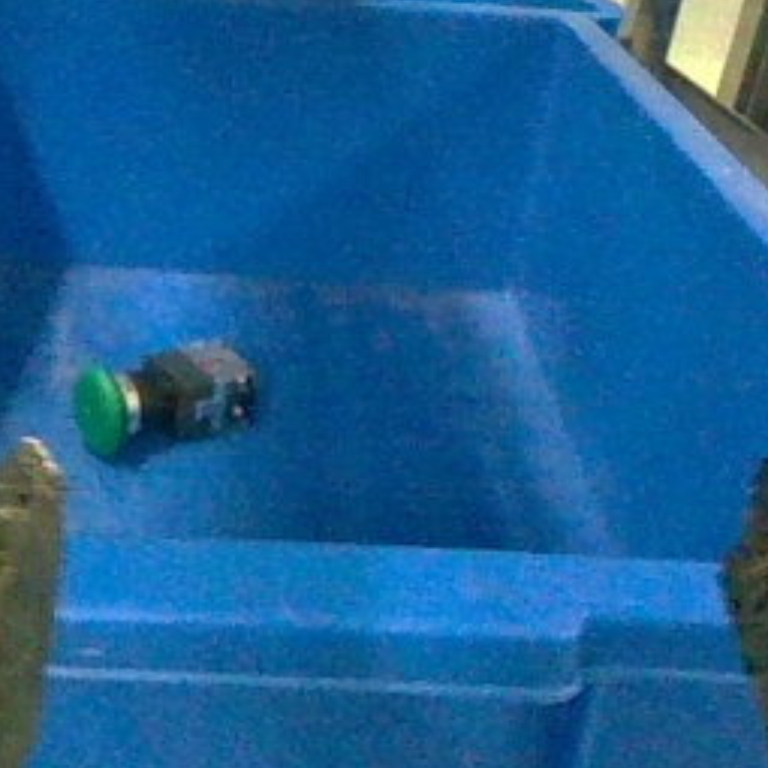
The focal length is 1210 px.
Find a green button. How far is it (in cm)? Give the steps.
Location: (100, 408)
Opposite edges: (102, 368), (102, 456)
Apparent size = 456 - 368 = 88 px
Real size ≈ 4.0 cm
Distance = focal length × real size / apparent size = 1210 × 4.0 / 88 = 55.0 cm
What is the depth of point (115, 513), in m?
0.506
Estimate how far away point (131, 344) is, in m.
0.622
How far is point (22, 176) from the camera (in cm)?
68.0
